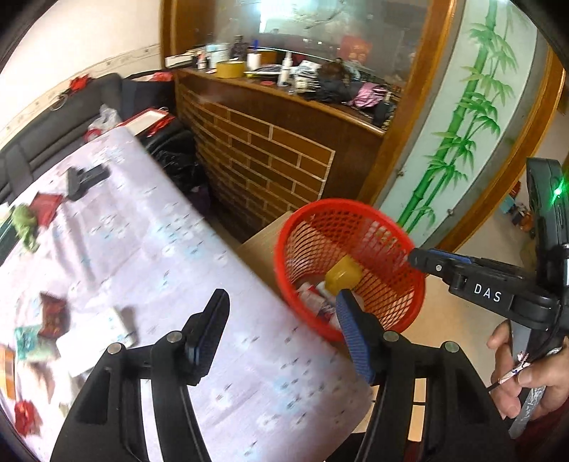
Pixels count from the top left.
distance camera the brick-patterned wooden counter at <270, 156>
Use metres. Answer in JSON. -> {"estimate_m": 0.673}
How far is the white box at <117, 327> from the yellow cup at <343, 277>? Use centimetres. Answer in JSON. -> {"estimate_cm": 33.5}
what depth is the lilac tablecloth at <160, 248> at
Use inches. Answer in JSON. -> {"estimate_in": 10.6}
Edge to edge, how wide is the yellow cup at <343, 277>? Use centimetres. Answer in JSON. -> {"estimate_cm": 7.0}
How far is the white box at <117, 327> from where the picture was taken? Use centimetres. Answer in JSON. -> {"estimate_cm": 18.1}
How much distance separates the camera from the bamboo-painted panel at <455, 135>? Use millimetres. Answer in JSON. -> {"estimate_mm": 376}
